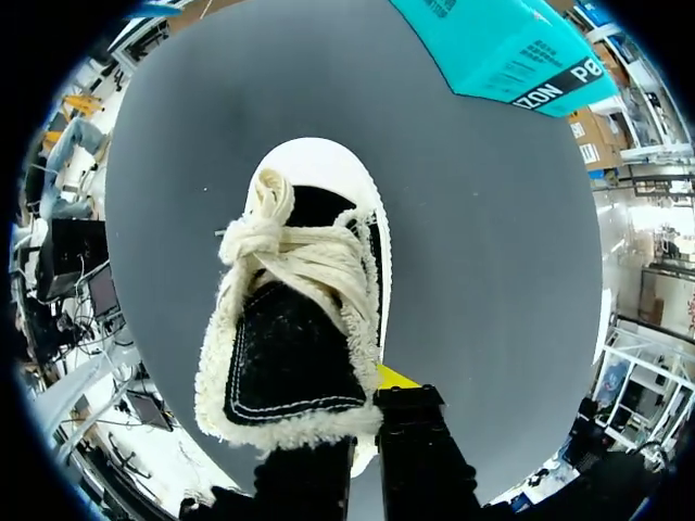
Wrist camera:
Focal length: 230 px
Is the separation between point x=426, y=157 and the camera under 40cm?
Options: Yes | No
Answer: Yes
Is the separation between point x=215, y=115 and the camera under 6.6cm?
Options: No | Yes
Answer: No
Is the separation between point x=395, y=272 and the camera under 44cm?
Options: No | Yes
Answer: Yes
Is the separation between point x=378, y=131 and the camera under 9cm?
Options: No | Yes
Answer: No
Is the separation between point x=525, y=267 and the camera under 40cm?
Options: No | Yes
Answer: Yes
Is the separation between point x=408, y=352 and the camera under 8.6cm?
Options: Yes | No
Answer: No
